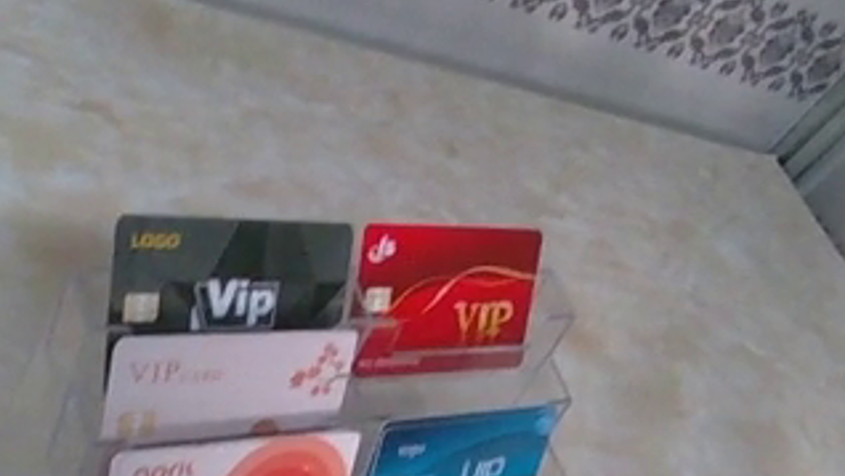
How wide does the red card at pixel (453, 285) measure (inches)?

Roughly 2 in.

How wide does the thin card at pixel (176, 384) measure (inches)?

Roughly 1 in.

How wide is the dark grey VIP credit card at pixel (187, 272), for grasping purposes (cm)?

About 3 cm.

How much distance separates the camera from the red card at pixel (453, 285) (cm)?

That's 38 cm.

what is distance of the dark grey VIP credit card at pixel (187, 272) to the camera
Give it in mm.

About 318 mm.

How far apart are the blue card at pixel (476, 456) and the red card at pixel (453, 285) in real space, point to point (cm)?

Approximately 6 cm.

